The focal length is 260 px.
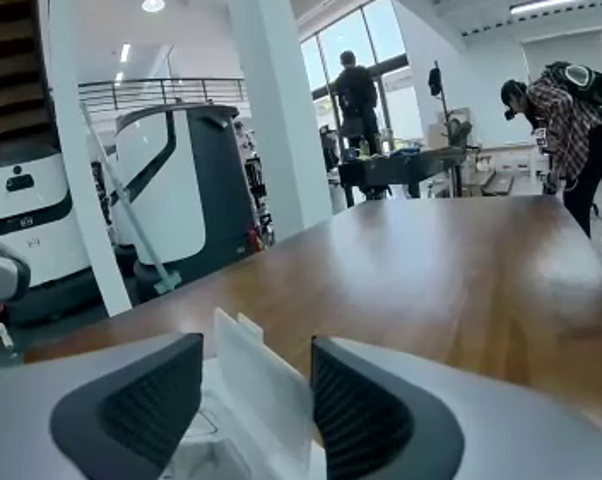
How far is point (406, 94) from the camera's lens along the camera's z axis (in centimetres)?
544.0

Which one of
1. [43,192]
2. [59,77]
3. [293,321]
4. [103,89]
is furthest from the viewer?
[103,89]

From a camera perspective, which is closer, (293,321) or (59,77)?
(293,321)

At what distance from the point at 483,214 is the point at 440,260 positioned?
269 millimetres

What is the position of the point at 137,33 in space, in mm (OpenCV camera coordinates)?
(-3859, -5109, 4339)

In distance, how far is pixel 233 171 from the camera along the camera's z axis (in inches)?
52.57

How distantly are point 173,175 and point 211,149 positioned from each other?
247mm

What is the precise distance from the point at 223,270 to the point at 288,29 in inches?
44.77

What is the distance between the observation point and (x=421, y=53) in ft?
14.981

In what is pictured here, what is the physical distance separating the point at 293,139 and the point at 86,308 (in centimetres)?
151.5

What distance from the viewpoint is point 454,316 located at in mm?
260

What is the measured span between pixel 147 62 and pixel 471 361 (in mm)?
7936

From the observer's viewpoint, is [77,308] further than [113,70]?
No

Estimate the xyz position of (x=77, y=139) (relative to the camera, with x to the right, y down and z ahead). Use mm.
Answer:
(-775, -346, 654)

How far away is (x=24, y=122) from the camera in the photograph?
1263 millimetres

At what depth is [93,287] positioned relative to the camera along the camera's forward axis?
123.6cm

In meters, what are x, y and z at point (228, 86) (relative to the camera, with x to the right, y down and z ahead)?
(-2.069, -4.633, 6.707)

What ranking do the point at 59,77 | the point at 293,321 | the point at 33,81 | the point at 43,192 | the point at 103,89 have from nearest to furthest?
the point at 293,321, the point at 59,77, the point at 43,192, the point at 33,81, the point at 103,89

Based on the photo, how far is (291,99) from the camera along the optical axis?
1020mm

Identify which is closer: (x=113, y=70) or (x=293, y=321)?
(x=293, y=321)

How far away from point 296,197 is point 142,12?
699.8cm

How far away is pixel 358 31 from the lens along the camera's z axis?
17.902ft

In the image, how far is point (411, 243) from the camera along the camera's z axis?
477 millimetres
